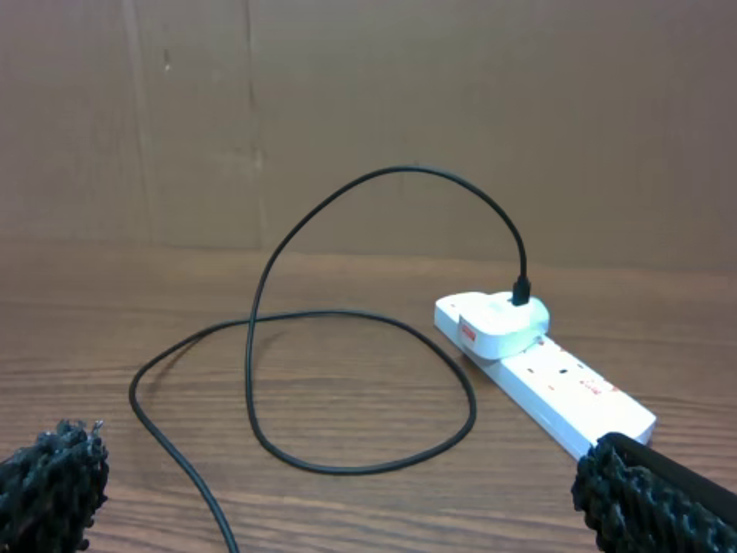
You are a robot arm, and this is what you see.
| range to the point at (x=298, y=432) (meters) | 0.350 |
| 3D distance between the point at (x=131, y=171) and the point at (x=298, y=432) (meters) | 0.434 |
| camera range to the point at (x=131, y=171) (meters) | 0.612 |
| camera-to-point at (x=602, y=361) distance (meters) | 0.433 |
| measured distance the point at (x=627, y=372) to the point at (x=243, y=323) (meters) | 0.343 |
